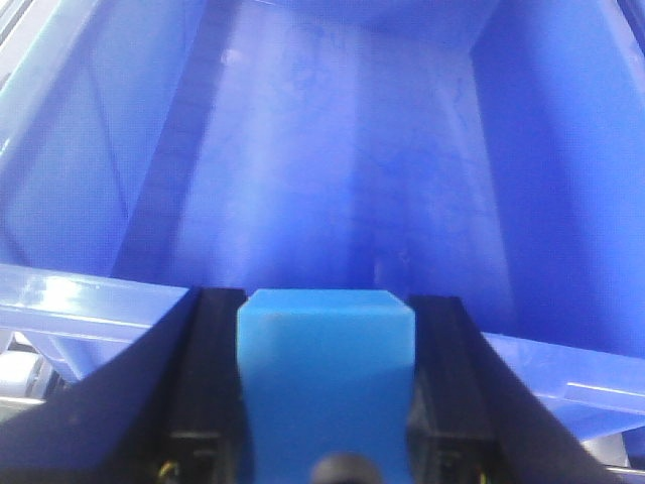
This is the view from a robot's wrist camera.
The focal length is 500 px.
measured depth of the big blue bin @ (x=333, y=171):
439 mm
camera depth of the blue block @ (x=326, y=378):
94 mm
viewer distance to the point at (x=308, y=194):
420 mm
dist the blue block @ (x=326, y=378) to the big blue bin @ (x=333, y=171):
354 mm
